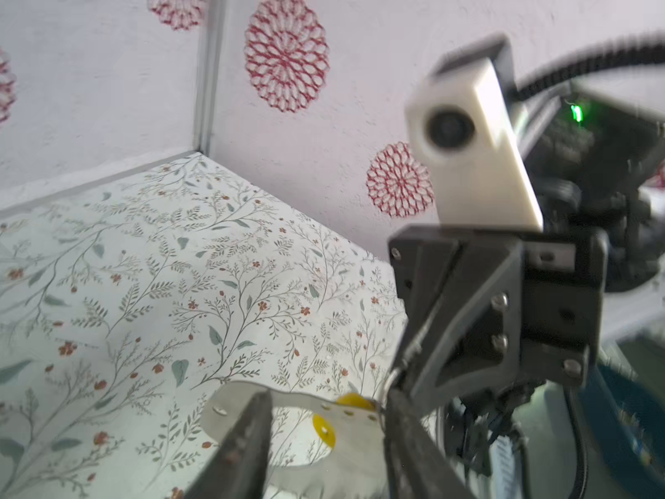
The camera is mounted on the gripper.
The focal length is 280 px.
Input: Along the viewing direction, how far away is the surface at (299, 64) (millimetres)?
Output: 625
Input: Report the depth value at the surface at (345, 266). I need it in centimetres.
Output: 63.0
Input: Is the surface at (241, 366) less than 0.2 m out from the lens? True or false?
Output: false
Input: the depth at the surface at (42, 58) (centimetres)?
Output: 39.7
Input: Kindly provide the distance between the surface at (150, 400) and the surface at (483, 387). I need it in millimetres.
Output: 348
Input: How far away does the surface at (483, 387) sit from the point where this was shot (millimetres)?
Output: 136
